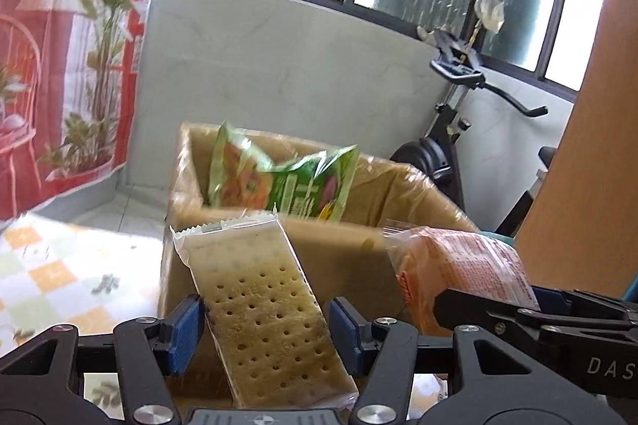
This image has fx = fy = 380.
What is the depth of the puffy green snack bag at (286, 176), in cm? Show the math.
Real size ≈ 15.5 cm
Endpoints: (211, 163), (349, 187)
Apparent size = sqrt((349 - 211)^2 + (187 - 163)^2) = 140 px
Depth = focal length * real size / apparent size = 380 * 15.5 / 140 = 42.1 cm
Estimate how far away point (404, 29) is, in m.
1.61
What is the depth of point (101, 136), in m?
1.23
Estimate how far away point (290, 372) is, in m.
0.12
